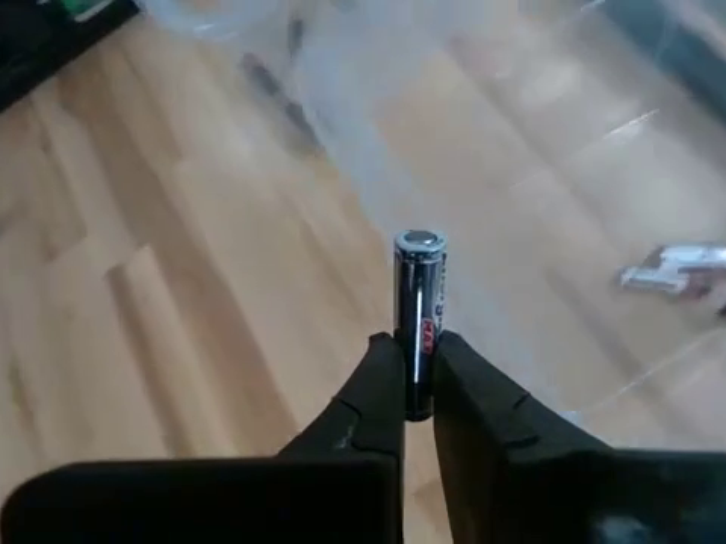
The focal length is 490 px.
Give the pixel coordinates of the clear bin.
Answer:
(575, 182)

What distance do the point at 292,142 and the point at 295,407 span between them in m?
0.192

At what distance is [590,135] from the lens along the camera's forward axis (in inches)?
12.28

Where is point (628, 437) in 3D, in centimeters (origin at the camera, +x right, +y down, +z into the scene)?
(14.3, 8.9, 26.1)

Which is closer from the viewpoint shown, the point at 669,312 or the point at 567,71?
the point at 669,312

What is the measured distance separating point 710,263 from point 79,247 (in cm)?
44.3

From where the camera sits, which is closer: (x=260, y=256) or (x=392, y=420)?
(x=392, y=420)

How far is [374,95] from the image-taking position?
0.364 metres

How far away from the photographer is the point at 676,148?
295 mm

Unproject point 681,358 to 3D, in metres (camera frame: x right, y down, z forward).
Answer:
(0.174, 0.048, 0.264)

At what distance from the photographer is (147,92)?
42.6 centimetres

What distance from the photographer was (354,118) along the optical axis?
0.363 m

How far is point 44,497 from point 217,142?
0.387 m

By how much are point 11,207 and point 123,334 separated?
17.9 centimetres

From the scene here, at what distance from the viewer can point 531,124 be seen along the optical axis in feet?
1.065

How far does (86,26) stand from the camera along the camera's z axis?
44.8cm

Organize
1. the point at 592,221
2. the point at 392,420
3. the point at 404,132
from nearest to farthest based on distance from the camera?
the point at 392,420
the point at 592,221
the point at 404,132

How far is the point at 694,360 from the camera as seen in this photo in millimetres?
262
